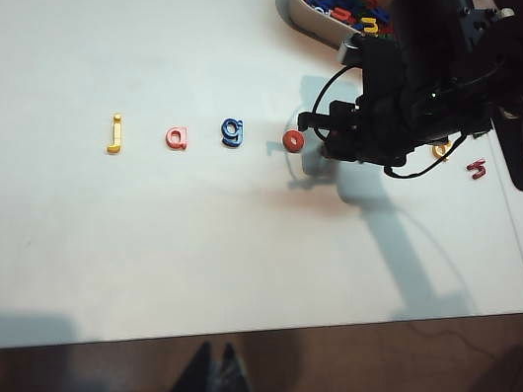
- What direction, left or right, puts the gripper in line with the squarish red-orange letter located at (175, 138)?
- Left, no doubt.
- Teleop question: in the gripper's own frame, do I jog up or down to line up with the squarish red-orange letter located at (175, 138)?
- Move down.
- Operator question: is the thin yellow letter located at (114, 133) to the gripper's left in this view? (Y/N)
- Y
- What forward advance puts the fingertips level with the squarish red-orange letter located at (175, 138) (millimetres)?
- 363 mm forward.
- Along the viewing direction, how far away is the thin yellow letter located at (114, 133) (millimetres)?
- Looks like 443 mm.
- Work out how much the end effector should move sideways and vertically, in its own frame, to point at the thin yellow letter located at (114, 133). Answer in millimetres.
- It's 137 mm left and 95 mm down in the gripper's frame.
